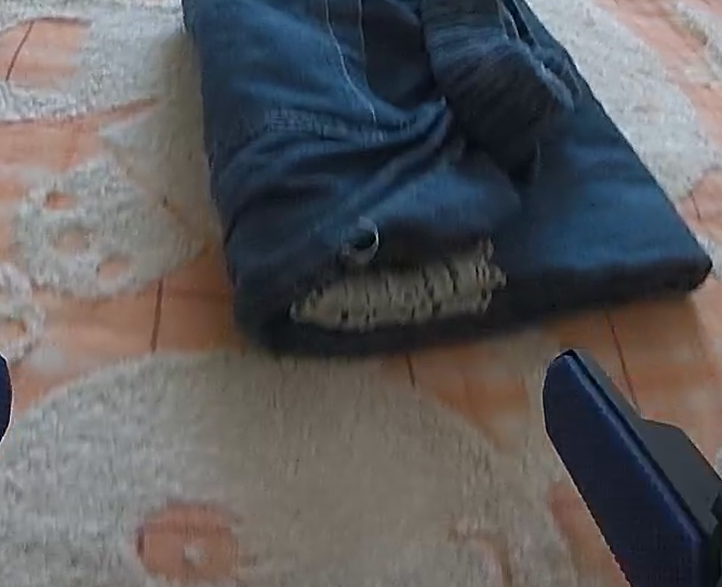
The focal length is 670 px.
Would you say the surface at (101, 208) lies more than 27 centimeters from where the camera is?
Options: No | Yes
No

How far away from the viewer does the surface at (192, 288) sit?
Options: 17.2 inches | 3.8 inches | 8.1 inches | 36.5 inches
8.1 inches

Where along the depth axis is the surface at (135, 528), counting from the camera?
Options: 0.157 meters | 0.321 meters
0.157 meters

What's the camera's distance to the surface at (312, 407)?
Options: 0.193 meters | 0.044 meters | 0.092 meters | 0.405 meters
0.193 meters

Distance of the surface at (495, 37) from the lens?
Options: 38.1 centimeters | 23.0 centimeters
23.0 centimeters

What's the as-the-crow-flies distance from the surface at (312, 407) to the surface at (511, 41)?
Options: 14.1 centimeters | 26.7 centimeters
14.1 centimeters

